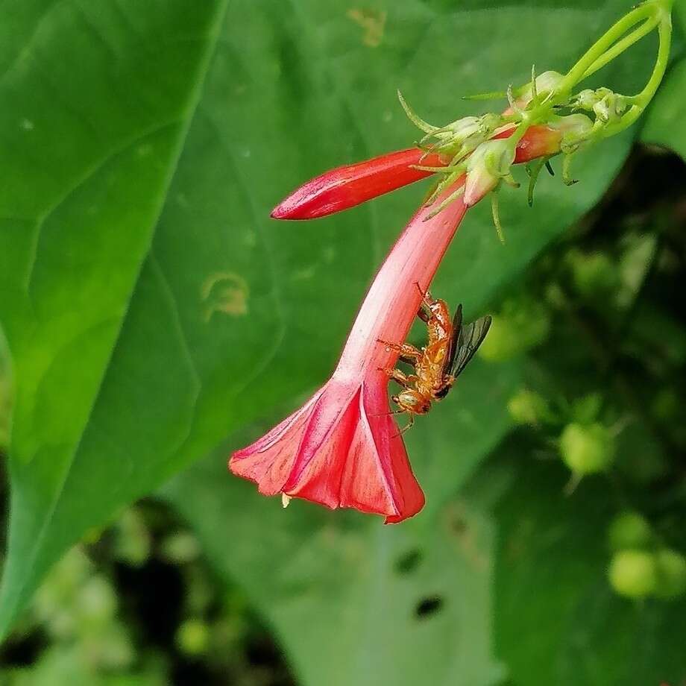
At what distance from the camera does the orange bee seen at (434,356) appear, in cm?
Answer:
13
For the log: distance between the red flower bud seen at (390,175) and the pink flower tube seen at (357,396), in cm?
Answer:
2
